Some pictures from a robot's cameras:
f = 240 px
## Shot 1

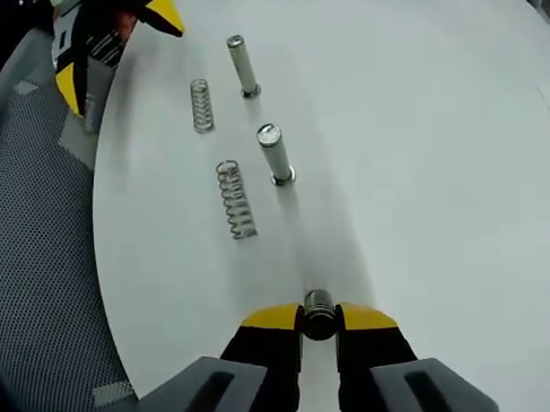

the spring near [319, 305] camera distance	0.116 metres
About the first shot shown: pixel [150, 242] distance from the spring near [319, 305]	0.131 metres
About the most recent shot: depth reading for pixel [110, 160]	0.198 metres
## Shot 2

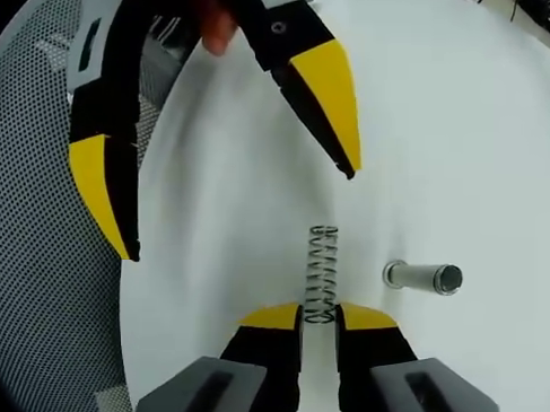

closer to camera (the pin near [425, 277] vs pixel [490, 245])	The pin near [425, 277]
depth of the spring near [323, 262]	0.120 metres
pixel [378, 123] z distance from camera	0.142 metres
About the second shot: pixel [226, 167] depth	0.150 metres
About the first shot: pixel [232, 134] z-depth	0.177 metres
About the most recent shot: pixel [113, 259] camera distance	0.166 metres
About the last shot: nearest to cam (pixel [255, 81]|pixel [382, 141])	Pixel [382, 141]
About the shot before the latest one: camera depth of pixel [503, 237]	0.122 metres
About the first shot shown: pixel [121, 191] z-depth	0.184 metres
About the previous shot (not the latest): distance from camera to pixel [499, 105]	0.149 metres
